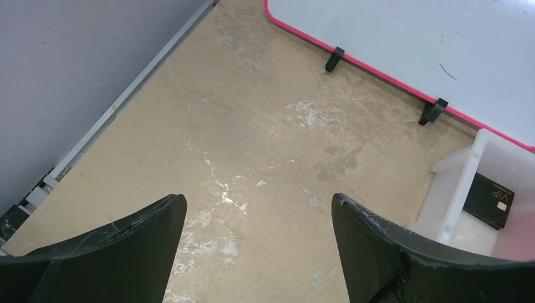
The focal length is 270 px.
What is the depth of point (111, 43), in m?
0.356
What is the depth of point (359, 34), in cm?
36.0
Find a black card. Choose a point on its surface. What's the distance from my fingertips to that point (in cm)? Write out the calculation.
Where the fingertips would meet: at (257, 200), depth ≈ 14.8 cm
Black card: at (489, 199), depth ≈ 35.0 cm
Forward = object depth - fingertip depth = 35.0 - 14.8 = 20.2 cm
Right of the fingertips ≈ 29.2 cm
Down from the fingertips ≈ 3.4 cm
Straight-line distance = √(forward² + right² + down²) = √(20.2² + 29.2² + 3.4²) = 35.7 cm
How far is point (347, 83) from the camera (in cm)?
39.5
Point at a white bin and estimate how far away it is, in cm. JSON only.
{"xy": [494, 158], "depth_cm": 31.2}
